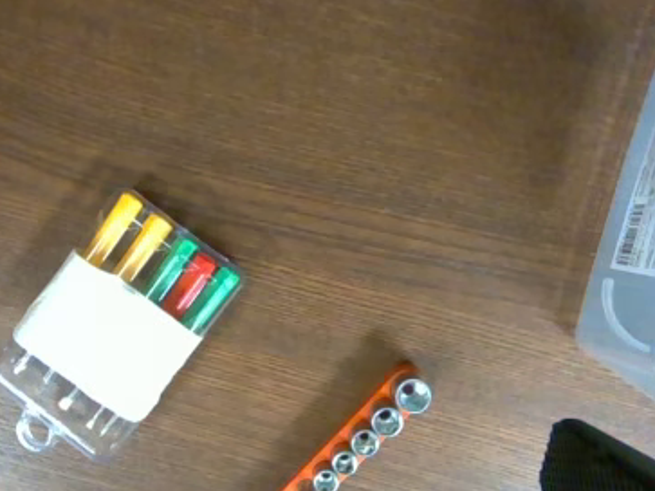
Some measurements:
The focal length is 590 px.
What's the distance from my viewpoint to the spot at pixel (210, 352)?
From the lens, the spot at pixel (210, 352) is about 0.28 metres away.
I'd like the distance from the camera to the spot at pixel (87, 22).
The spot at pixel (87, 22) is at a depth of 0.27 metres.
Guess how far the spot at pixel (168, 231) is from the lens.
The spot at pixel (168, 231) is at a depth of 0.26 metres.
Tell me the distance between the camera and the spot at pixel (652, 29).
The depth of the spot at pixel (652, 29) is 0.28 metres.
